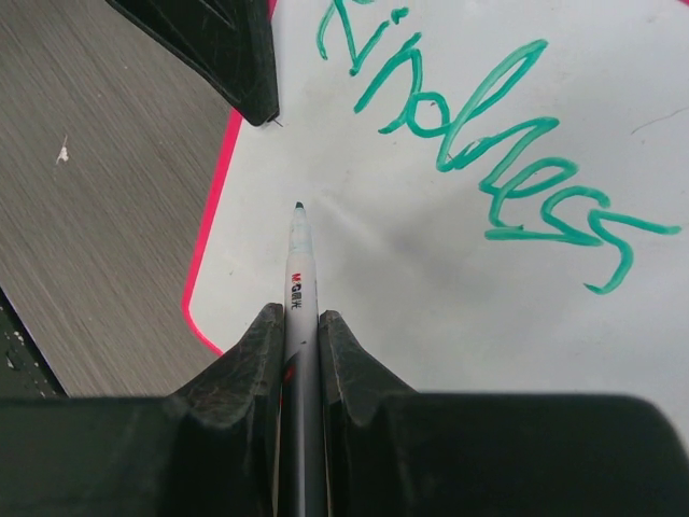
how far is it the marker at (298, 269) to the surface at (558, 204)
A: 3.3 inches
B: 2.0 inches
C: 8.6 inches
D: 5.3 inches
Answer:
A
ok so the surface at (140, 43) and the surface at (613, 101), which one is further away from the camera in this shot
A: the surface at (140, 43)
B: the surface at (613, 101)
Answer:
A
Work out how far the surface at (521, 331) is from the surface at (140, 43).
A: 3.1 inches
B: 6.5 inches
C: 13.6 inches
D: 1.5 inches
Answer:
C
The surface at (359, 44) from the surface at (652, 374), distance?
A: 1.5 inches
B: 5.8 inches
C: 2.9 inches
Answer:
B
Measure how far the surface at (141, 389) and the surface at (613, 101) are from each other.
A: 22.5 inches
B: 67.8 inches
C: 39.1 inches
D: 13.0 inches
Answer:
D
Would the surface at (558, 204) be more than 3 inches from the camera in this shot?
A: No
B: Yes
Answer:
B
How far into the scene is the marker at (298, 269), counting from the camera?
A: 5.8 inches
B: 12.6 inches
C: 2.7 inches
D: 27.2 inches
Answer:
A
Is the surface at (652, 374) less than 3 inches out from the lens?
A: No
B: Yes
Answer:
A
